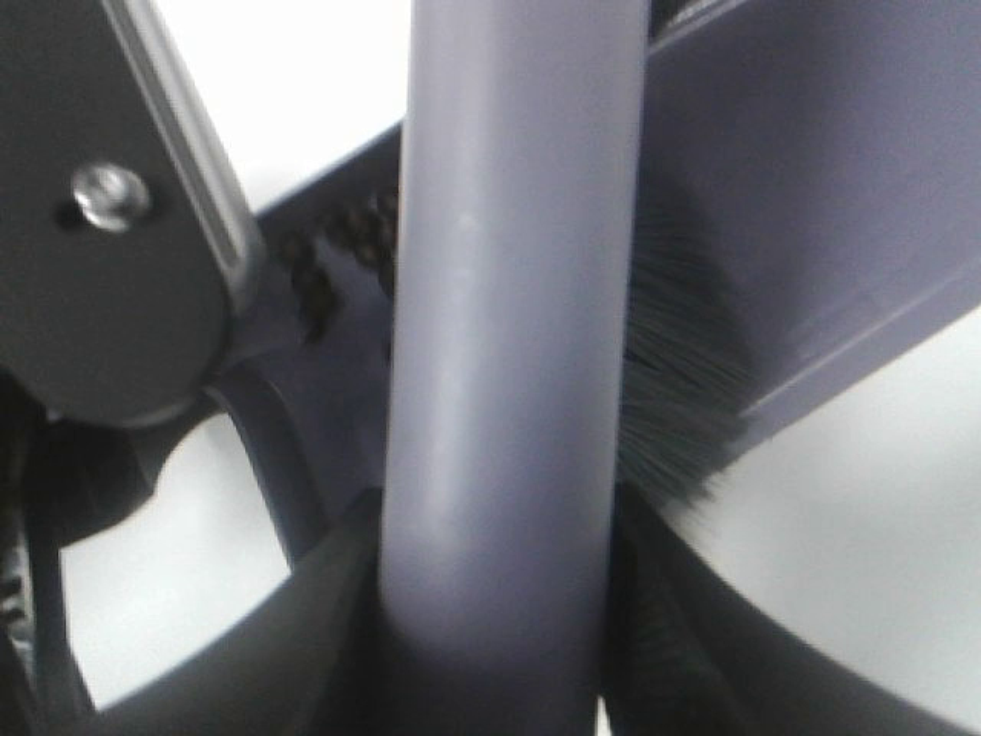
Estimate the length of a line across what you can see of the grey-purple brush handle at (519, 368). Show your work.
True size ≈ 2.9 cm
Endpoints: (393, 361), (621, 374)
Size in pixels = sqrt((621 - 393)^2 + (374 - 361)^2) = 228 px
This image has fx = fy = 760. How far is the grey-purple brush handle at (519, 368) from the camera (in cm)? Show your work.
Depth = focal length * true size / size in pixels = 760 * 2.9 / 228 = 9.7 cm
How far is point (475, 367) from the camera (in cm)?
9.0
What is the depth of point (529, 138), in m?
0.090
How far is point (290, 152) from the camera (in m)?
0.243
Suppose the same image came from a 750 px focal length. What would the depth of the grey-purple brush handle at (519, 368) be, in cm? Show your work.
Depth = focal length * true size / size in pixels = 750 * 2.9 / 228 = 9.5 cm
